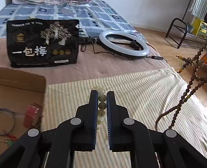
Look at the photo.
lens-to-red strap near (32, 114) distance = 238 mm.
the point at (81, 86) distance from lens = 401 mm.
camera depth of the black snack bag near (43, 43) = 382 mm.
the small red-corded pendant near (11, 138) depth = 230 mm.
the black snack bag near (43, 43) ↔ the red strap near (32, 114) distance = 240 mm.
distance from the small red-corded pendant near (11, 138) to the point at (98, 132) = 201 mm.
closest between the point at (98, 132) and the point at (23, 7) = The point at (98, 132).
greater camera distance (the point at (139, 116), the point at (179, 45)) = The point at (179, 45).
